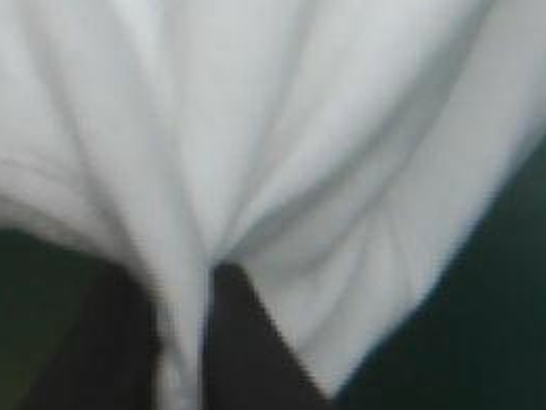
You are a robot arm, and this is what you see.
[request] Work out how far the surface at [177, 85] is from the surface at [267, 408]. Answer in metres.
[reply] 0.04 metres
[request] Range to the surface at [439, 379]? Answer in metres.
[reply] 0.21 metres
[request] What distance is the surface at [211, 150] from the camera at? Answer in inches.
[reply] 4 inches
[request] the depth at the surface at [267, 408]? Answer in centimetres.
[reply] 9 centimetres
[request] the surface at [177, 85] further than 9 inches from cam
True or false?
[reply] False
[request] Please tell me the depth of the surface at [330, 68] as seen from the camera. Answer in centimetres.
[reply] 12 centimetres
